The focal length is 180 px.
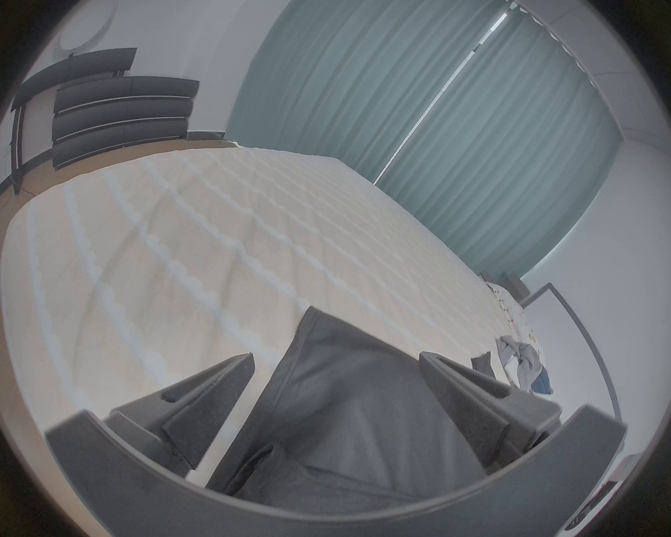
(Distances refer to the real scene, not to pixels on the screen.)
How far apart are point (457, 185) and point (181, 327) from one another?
5.435 ft

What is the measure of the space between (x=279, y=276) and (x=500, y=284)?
2160mm

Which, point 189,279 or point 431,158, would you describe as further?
point 431,158

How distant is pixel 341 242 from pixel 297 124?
5.156ft

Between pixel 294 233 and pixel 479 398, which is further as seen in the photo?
pixel 294 233

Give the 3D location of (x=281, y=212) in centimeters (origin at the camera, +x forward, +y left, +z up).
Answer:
(33.3, 10.0, 10.9)

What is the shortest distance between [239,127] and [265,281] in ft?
7.290

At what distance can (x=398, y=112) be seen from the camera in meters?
1.041

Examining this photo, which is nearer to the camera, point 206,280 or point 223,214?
point 206,280

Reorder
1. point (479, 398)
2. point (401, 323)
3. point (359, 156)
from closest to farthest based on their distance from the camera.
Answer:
point (479, 398), point (401, 323), point (359, 156)

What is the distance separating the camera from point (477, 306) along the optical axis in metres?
0.634

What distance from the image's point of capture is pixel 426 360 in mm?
82

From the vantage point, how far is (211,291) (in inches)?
6.51

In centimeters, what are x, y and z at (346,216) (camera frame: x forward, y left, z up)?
(47.9, -3.5, 14.0)

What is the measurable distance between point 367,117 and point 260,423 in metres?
1.673

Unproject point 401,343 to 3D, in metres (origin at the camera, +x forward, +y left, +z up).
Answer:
(0.263, -0.106, -0.118)

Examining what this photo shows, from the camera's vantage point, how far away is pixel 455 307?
0.484m

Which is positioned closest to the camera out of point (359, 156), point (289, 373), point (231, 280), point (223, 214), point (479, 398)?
point (479, 398)

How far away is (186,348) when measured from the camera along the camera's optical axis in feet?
0.390

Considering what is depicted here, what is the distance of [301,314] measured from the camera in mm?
208

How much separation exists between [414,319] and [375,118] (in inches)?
58.41

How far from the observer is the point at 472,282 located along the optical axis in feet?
2.872

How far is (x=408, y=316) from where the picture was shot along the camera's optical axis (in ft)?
1.048
